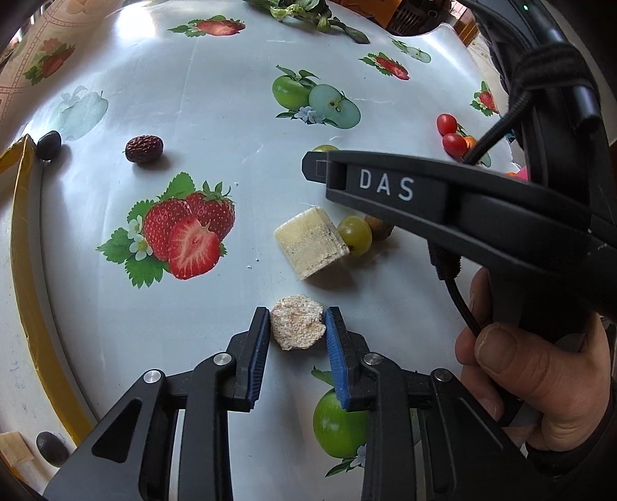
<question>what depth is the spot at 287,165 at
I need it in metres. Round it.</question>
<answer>It's 0.17 metres away.</answer>
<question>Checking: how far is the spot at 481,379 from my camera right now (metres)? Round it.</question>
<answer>Estimated at 0.07 metres.</answer>
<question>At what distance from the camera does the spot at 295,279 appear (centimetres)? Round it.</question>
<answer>I'd say 14 centimetres.</answer>
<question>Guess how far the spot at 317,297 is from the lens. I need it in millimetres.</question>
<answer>140 millimetres or so.</answer>
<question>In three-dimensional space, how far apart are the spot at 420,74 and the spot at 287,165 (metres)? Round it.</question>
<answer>My estimate is 0.35 metres.</answer>
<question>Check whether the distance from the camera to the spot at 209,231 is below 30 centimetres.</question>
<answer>Yes</answer>
